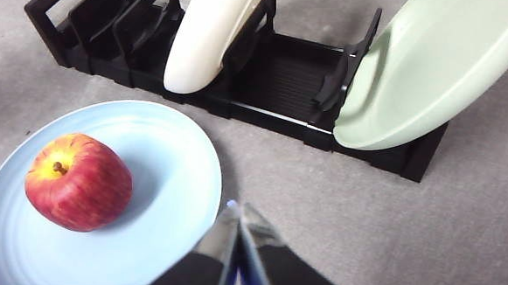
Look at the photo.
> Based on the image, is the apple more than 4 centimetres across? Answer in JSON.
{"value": true}
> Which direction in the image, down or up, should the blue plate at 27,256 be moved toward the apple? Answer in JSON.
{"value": "up"}
